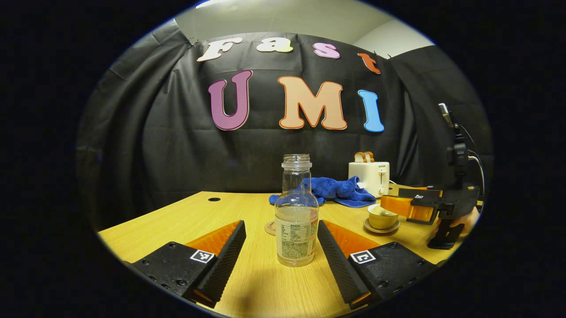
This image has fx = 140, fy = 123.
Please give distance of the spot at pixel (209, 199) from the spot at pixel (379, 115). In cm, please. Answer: 99.9 centimetres.
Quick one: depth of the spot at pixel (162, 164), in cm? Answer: 57.7 centimetres.
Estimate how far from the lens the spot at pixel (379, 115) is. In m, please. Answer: 0.639 metres.
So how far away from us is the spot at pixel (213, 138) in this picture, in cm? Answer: 60.0 centimetres.
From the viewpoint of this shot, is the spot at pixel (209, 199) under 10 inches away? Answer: No.
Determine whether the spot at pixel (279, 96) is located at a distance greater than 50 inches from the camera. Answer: No.
